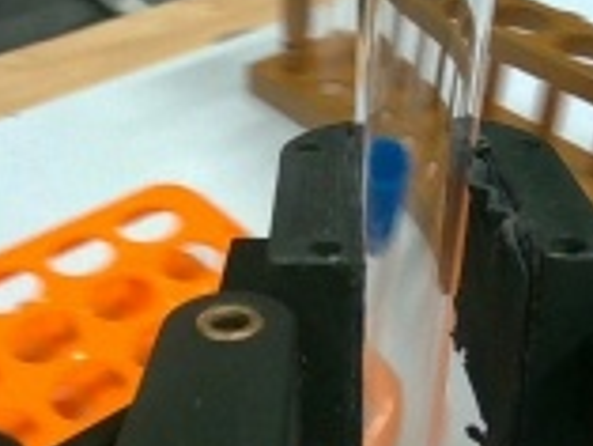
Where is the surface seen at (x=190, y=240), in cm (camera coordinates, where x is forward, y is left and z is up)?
(24.6, 3.1, -0.5)

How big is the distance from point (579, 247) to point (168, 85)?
0.356m

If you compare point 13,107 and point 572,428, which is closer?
point 572,428

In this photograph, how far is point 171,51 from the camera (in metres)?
0.477

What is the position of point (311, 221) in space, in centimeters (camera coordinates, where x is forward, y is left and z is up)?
(7.8, -0.2, 0.0)

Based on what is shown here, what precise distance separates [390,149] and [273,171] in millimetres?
275

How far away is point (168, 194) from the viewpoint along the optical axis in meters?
0.260

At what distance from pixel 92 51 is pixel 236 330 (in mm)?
437

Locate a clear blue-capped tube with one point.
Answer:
(421, 168)

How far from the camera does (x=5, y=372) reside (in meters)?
0.207

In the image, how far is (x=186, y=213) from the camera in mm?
254

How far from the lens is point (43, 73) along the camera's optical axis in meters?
0.459

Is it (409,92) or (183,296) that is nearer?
(409,92)

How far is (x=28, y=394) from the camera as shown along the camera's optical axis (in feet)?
0.662

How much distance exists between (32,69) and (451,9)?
0.428m

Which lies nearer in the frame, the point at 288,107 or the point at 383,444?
the point at 383,444

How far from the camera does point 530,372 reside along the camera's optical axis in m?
0.074

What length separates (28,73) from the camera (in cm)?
45.9
